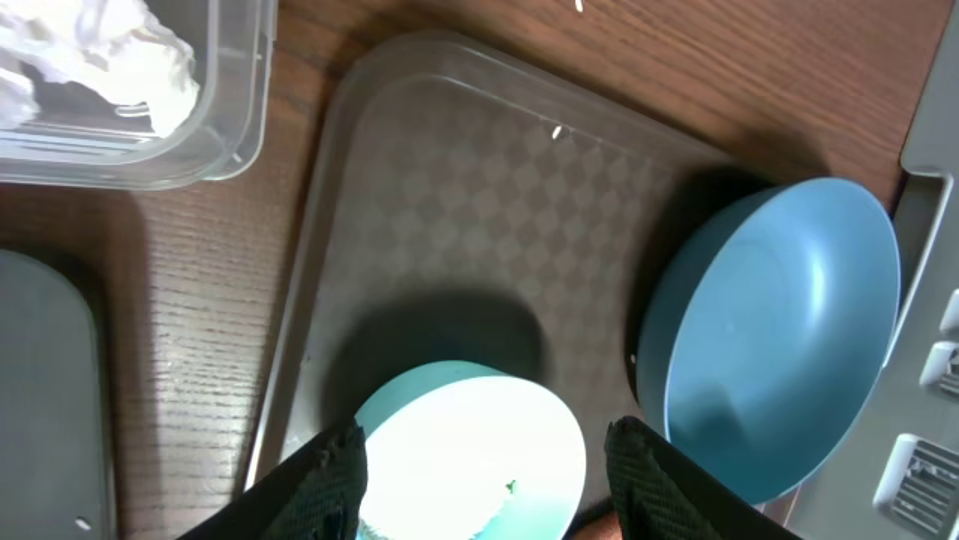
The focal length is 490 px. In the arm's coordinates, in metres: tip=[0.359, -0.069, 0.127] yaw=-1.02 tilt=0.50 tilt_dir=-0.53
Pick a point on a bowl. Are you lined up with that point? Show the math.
Bowl: at (770, 317)
Going straight down, the gripper lands at: (349, 284)
Error right in the picture ≈ 0.281 m
Error up in the picture ≈ -0.051 m
Picture right, in the arm's axes = (cos(yaw), sin(yaw)) = (cos(-1.02), sin(-1.02)) = (0.523, -0.852)
Picture up, in the arm's axes = (-sin(yaw), cos(yaw)) = (0.852, 0.523)
Move = error right * picture right + error up * picture up = 0.281 * (0.523, -0.852) + (-0.051) * (0.852, 0.523) = (0.104, -0.266) m
Target = tip + move = (0.359, -0.069) + (0.104, -0.266) = (0.463, -0.335) m
Distance to move = sqrt(0.104^2 + (-0.266)^2) = 0.286 m
Lined up (within 0.02 m)? 0.286 >= 0.02, so no
